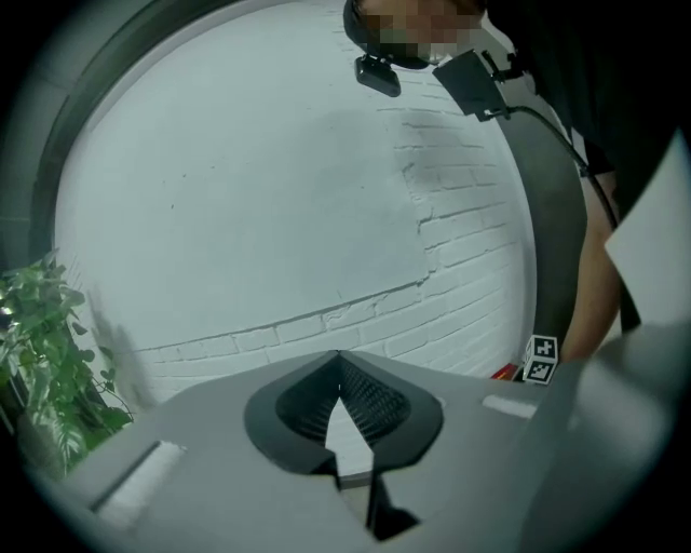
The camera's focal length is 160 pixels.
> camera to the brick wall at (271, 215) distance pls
33.1 centimetres
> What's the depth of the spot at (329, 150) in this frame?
31.9 centimetres
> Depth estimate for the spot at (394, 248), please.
34.8 centimetres
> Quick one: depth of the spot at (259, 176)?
32.0 centimetres
